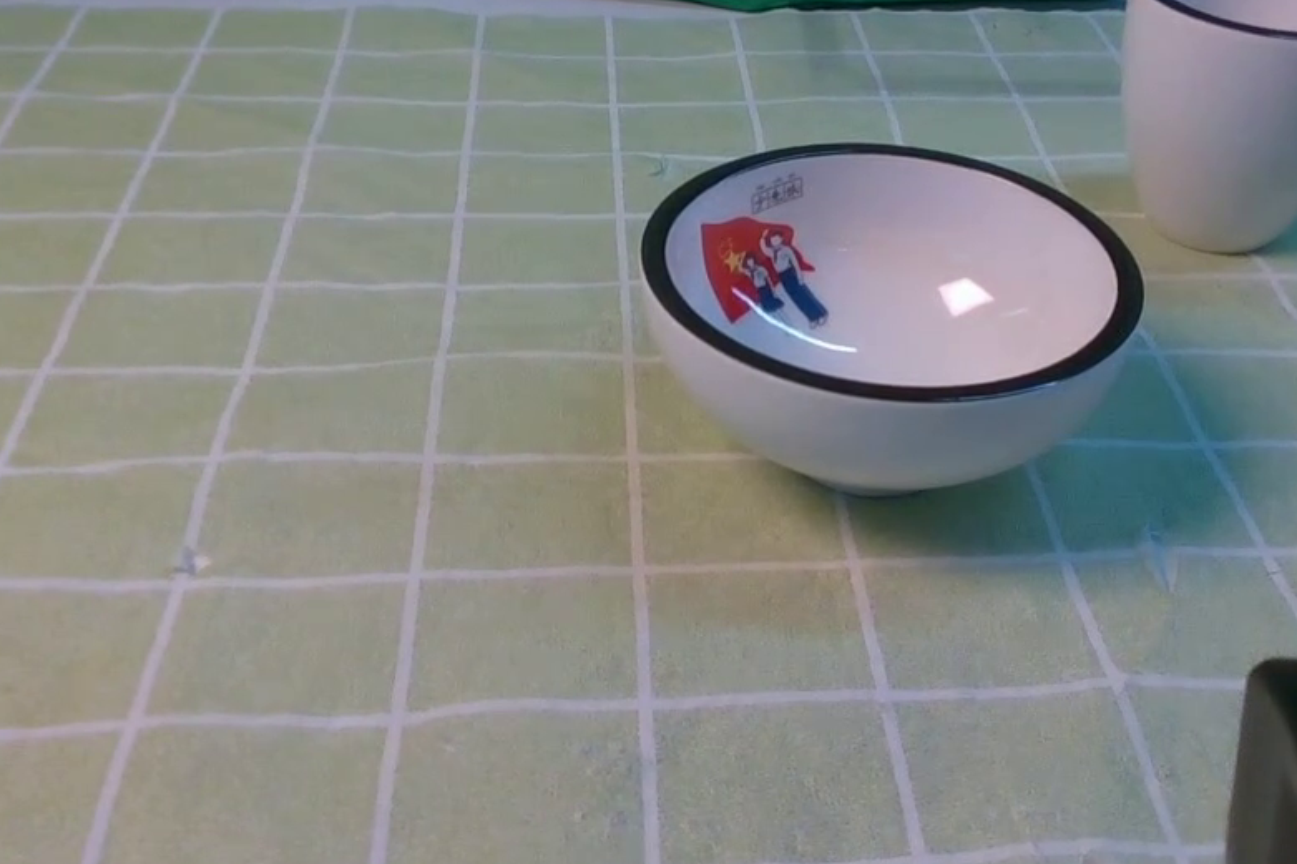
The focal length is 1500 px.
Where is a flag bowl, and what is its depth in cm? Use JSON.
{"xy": [889, 314], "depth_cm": 39.3}
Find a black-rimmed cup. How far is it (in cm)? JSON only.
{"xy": [1259, 98], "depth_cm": 41.8}
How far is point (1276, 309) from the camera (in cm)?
44.1
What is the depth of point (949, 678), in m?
0.313
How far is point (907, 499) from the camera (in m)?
0.361
